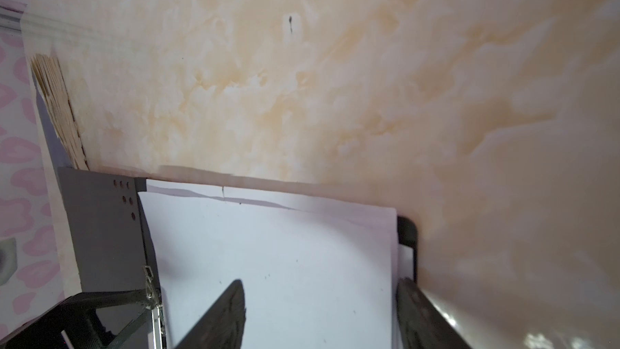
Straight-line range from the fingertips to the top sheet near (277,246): two inches.
